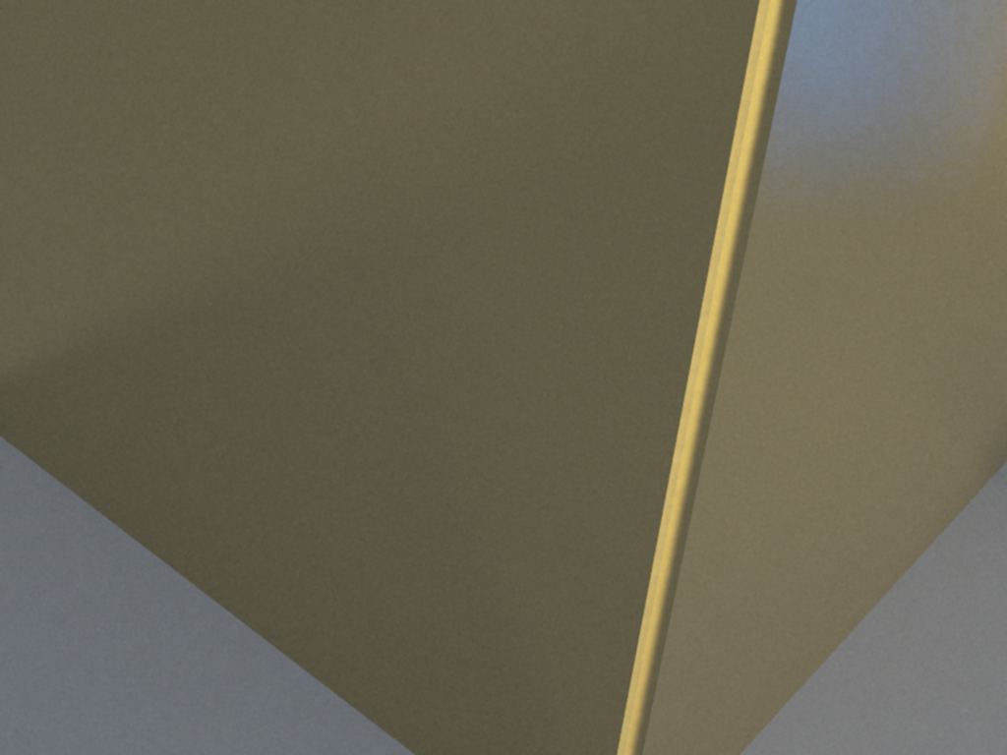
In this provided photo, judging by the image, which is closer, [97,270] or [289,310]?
[289,310]

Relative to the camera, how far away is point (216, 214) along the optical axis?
1.602 feet

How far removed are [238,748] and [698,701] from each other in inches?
5.43

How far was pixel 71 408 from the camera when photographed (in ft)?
1.97

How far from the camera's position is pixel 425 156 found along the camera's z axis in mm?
422

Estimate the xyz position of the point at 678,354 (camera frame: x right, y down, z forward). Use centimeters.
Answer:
(3.4, -0.5, 40.3)

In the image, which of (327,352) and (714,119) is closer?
(714,119)

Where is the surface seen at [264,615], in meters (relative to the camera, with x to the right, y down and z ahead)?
(-0.069, 0.069, 0.592)

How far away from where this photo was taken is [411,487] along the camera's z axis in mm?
498

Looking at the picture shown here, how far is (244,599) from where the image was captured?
595 mm

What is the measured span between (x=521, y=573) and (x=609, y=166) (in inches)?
5.25

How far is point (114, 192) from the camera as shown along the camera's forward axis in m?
0.52

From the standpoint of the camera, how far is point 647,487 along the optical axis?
43.3cm

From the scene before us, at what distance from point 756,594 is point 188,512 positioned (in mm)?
173

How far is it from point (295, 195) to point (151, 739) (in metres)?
0.19

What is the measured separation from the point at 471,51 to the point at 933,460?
247 mm

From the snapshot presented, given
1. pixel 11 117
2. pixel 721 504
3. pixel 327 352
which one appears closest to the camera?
pixel 721 504

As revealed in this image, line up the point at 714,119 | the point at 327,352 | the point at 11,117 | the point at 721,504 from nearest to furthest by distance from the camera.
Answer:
the point at 714,119, the point at 721,504, the point at 327,352, the point at 11,117

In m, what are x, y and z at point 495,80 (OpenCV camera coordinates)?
(-0.002, -0.057, 0.394)

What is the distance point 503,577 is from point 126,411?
0.466 ft

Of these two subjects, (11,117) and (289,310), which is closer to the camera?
(289,310)

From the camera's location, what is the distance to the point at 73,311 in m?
0.57

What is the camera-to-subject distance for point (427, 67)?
1.329 feet
